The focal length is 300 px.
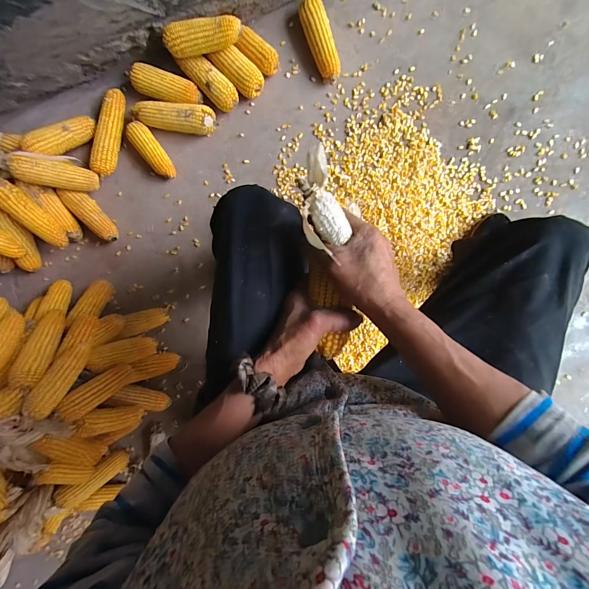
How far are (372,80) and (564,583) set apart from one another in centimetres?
92.6

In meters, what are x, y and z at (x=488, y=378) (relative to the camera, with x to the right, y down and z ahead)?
(0.161, 0.070, 0.250)

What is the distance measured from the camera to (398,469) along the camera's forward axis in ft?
0.49

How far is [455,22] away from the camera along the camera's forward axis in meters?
0.75

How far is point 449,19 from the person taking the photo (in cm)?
75.6

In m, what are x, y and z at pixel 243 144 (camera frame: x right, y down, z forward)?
(-0.132, -0.386, 0.792)

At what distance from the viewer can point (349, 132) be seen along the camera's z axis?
2.549ft

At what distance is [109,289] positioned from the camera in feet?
2.65

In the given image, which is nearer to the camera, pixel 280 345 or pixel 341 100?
pixel 280 345

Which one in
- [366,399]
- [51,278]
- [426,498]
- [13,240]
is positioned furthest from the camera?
[51,278]

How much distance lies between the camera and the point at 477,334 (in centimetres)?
35.4

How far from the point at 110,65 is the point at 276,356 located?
0.88m

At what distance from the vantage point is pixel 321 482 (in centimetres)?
13.9

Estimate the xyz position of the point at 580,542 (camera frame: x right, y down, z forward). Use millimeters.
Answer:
(112, 97, 116)

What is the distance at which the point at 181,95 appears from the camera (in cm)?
74.4

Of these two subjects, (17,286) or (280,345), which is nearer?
(280,345)

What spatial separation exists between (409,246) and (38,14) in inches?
34.98

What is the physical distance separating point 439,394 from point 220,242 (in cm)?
28.0

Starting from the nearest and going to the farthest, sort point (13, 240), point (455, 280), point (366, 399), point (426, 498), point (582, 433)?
point (426, 498) < point (582, 433) < point (366, 399) < point (455, 280) < point (13, 240)

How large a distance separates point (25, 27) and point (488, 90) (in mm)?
1009

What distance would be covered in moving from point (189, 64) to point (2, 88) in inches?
16.88

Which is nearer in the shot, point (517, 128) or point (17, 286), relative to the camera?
point (517, 128)

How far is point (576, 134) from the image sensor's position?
76.2 cm
